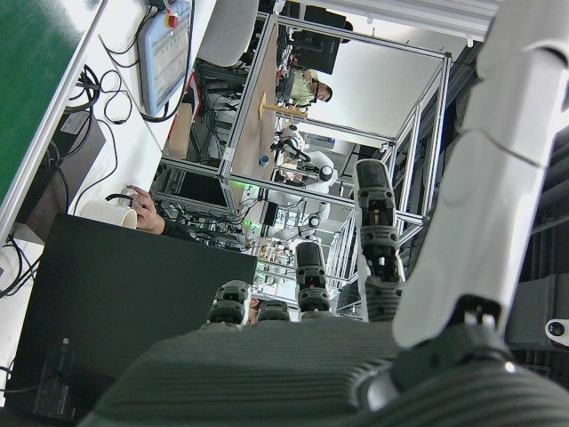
If I'm looking through this camera, how far away is the point at (31, 261)? Give it in cm. Just the number.
73.2
If I'm looking through this camera, how far away is the point at (47, 271)? Give it in cm. Just the number.
60.2
If I'm looking through this camera, how far away is the point at (222, 399)? Give it in cm. Just the number.
7.6
If I'm looking through this camera, how far away is the point at (53, 380)? Give it in cm. Just the number.
59.1
If I'm looking through this camera, how far away is the point at (457, 22)? Give it in cm. Just the number.
57.0
If I'm looking through this camera, how far away is the point at (115, 219)? Give it in cm. Just the number.
88.3
